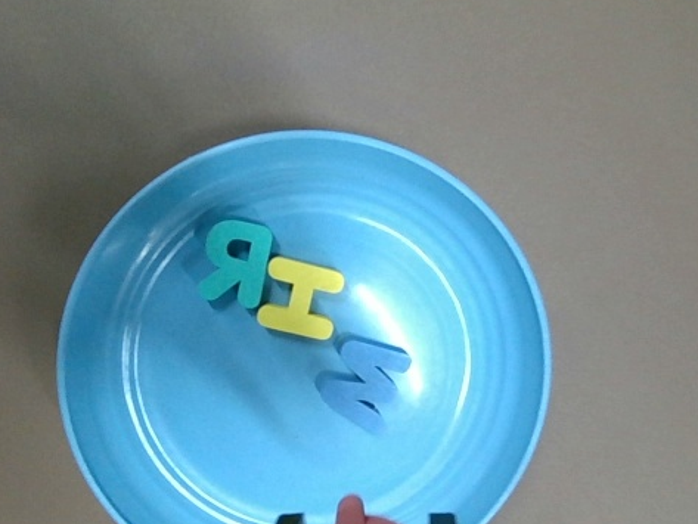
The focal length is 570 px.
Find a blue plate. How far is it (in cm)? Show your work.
Pixel: (205, 434)
Opposite edges: (60, 380), (544, 313)
Size in pixels = √((544 − 60)² + (380 − 313)²) = 489 px
Real size ≈ 19.2 cm
Distance = focal length × real size ÷ size in pixels = 570 × 19.2 ÷ 489 = 22.4 cm
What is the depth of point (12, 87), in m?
0.213
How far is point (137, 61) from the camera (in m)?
0.218
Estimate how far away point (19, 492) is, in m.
0.242
